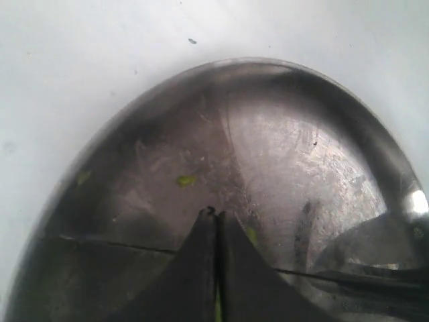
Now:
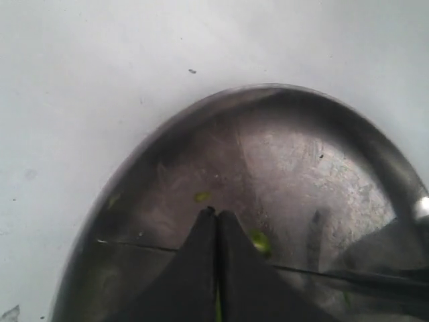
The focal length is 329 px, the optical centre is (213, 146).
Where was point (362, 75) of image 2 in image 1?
[366, 62]
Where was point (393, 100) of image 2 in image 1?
[394, 91]
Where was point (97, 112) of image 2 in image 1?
[82, 76]
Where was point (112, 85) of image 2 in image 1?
[100, 47]
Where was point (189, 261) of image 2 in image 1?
on the gripper
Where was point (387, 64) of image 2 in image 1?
[389, 53]
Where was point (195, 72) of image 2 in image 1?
[195, 42]
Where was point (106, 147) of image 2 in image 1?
[91, 118]
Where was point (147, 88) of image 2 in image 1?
[140, 54]
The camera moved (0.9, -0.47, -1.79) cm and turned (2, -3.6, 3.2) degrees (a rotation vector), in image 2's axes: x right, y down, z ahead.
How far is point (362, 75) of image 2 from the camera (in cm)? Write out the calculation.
Same point in image 1: (366, 62)
Lens distortion: small
With the camera's turn undone = (366, 62) rotated by (-2, 3.6, -3.2) degrees = (386, 63)
Parallax in x = 386 - 362 = 24 px
Pixels from centre = 386 - 213 = 173 px
Depth = (focal length × move right - pixels from centre × move ahead) / parallax = (329 × 0.9 - 173 × (-1.79)) / 24 = (296.1 - (-309.67)) / 24 = 605.77 / 24 = 25.2 cm
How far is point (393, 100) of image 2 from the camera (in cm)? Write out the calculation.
Same point in image 1: (394, 91)
Lens distortion: small
With the camera's turn undone = (394, 91) rotated by (-2, 3.6, -3.2) degrees = (418, 90)
Parallax in x = 418 - 393 = 25 px
Pixels from centre = 418 - 213 = 205 px
Depth = (focal length × move right - pixels from centre × move ahead) / parallax = (329 × 0.9 - 205 × (-1.79)) / 25 = (296.1 - (-366.95)) / 25 = 663.05 / 25 = 26.5 cm
